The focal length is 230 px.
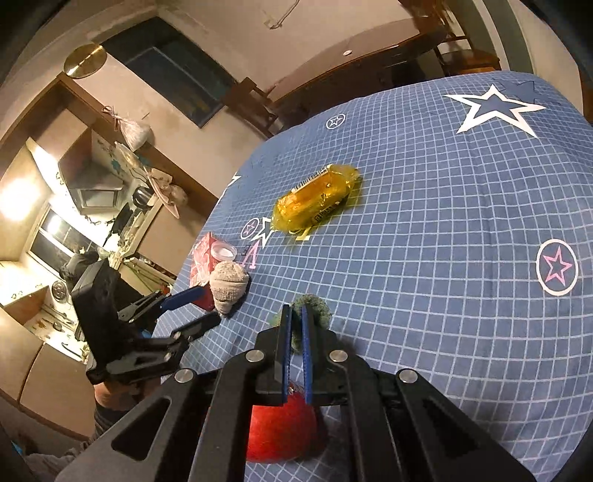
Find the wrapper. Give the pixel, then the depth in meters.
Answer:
(315, 200), 0.226 meters

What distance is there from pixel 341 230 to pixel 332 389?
0.177 meters

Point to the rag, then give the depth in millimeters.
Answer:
(228, 284), 258 millimeters

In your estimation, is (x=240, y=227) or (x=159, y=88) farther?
(x=159, y=88)

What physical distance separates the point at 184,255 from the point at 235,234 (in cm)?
143.5

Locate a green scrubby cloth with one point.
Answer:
[315,308]

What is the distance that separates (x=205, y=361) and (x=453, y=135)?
0.403 meters

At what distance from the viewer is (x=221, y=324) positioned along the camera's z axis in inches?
10.82

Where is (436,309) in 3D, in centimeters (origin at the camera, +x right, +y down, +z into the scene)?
(9.5, 3.9, 12.8)

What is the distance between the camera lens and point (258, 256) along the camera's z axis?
0.300 metres

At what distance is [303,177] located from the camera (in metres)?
0.330

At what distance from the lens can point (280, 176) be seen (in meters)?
0.384

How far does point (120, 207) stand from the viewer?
6.400ft

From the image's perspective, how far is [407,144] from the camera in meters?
0.221

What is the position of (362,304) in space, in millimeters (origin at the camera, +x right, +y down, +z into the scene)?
(53, 41, 169)

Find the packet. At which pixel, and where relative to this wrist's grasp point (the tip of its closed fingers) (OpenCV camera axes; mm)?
[202,261], offset (-142, -21, 200)

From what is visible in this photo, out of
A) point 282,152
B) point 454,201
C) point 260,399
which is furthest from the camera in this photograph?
point 282,152

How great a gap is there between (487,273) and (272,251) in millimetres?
234

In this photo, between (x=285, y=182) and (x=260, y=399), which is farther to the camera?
(x=285, y=182)

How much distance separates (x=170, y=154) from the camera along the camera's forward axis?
4.065 ft

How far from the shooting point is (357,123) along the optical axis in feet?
1.027
